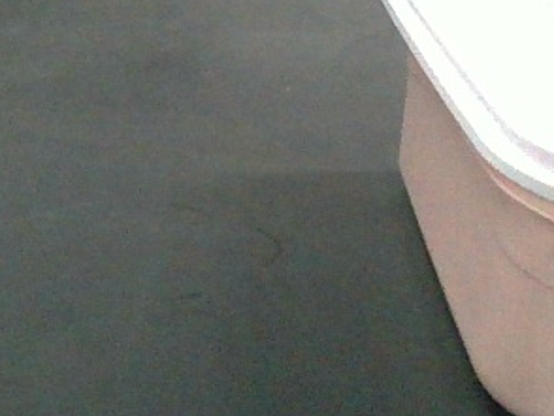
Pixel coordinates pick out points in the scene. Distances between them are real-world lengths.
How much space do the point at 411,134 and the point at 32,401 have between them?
0.304 metres

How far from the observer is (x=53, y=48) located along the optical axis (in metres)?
0.813

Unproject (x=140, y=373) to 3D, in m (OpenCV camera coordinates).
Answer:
(-0.074, 0.089, 0.403)

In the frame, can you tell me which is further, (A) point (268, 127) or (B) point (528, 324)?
(A) point (268, 127)

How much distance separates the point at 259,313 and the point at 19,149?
277 mm

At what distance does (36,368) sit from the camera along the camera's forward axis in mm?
400

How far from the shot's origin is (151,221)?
0.530m

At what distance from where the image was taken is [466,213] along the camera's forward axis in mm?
408

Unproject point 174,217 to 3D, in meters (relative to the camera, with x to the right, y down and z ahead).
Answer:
(-0.074, 0.006, 0.537)

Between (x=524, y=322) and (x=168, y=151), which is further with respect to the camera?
(x=168, y=151)

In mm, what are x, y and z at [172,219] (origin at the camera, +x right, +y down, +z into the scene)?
(-75, 8, 535)

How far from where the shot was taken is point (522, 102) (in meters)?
0.332

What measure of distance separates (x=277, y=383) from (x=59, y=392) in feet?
0.377

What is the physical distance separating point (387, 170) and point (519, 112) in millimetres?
300

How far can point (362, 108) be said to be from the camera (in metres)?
0.729

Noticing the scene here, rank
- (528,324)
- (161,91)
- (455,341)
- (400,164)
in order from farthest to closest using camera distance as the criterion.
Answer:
(161,91) → (400,164) → (455,341) → (528,324)

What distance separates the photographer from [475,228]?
0.389 meters

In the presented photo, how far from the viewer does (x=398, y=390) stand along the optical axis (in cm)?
41.0

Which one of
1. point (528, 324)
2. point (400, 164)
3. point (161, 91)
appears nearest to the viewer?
point (528, 324)

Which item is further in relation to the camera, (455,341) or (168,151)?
(168,151)

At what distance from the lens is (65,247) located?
494 mm

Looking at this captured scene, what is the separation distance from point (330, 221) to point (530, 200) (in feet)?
0.833

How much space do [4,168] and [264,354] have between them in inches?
11.14
